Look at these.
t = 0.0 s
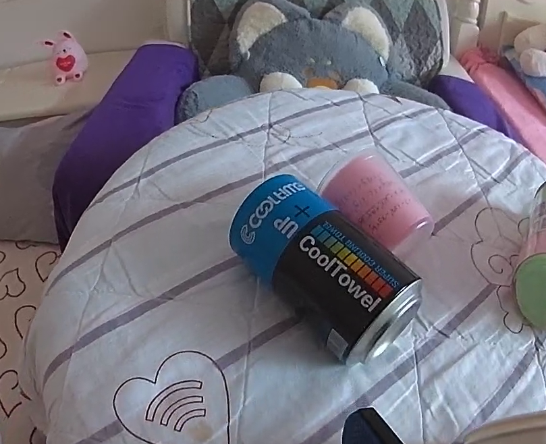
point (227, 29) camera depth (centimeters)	97.2
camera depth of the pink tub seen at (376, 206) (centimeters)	26.9
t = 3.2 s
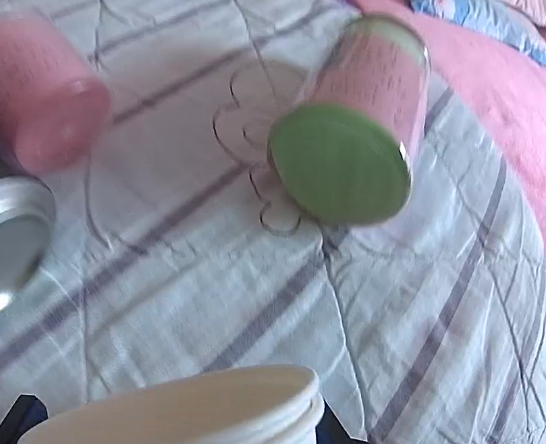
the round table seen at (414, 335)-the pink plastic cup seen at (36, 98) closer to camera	pink plastic cup
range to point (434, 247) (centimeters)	21.6
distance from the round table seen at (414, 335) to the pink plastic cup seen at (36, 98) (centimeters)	19.2
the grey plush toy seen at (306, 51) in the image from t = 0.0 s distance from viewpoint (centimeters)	89.3
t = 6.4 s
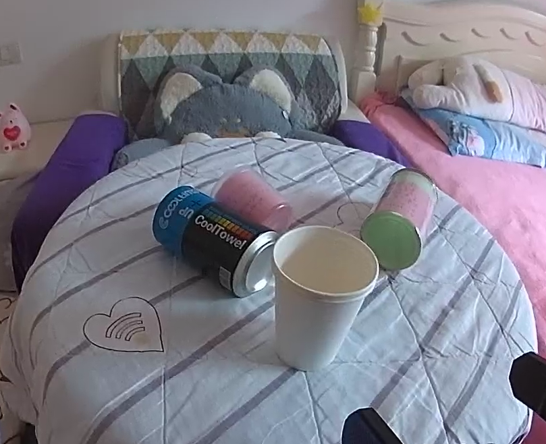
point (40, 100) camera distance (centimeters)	129.5
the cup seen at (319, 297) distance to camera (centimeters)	25.2
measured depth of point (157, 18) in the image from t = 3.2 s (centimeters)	27.8
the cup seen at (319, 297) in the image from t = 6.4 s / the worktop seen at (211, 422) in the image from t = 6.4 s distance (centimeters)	11.2
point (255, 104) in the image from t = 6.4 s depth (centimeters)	110.6
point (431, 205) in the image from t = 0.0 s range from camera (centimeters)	35.4
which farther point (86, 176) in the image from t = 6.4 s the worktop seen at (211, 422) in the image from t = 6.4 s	point (86, 176) in the image from t = 6.4 s
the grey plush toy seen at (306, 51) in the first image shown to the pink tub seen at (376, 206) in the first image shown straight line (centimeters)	72.8
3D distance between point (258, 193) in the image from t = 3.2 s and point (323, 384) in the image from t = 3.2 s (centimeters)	9.4
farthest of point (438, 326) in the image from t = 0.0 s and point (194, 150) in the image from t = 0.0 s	point (194, 150) in the image from t = 0.0 s
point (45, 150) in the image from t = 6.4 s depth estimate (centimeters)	115.9
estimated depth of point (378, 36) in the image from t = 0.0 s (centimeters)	92.2
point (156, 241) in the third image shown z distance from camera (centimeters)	41.9
